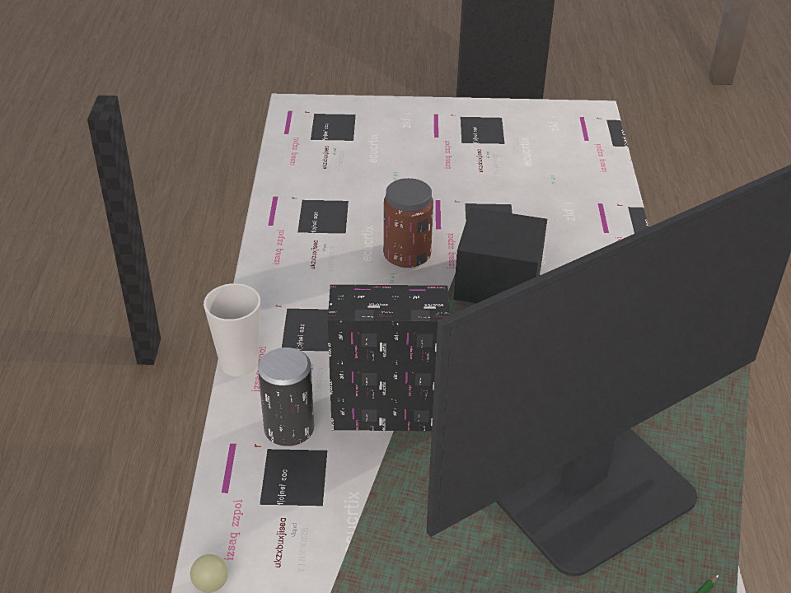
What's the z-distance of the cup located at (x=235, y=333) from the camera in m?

1.42 m.

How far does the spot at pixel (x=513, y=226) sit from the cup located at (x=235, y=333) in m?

0.45 m.

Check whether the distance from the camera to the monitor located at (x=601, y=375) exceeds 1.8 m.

No.

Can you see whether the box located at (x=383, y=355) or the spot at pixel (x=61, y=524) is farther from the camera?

The spot at pixel (x=61, y=524).

